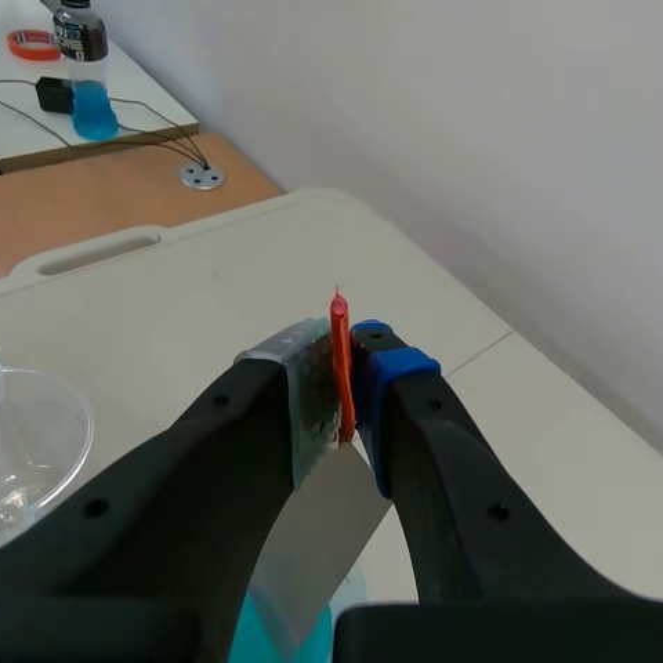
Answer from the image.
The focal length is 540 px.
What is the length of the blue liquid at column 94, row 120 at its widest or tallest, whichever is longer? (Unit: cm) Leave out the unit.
9.1

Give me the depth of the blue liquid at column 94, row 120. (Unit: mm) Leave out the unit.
888

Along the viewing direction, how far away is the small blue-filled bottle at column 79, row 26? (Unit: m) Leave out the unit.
0.768

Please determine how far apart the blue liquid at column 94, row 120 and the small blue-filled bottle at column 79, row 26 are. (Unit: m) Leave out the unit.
0.156

